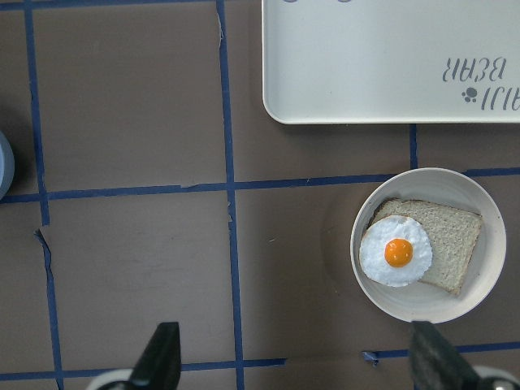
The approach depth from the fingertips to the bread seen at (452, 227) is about 12.5in.
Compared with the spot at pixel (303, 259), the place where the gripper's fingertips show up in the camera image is lower.
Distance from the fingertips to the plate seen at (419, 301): 15.5in.
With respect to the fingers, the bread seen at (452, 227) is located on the right.
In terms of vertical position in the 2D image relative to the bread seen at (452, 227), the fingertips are further down.
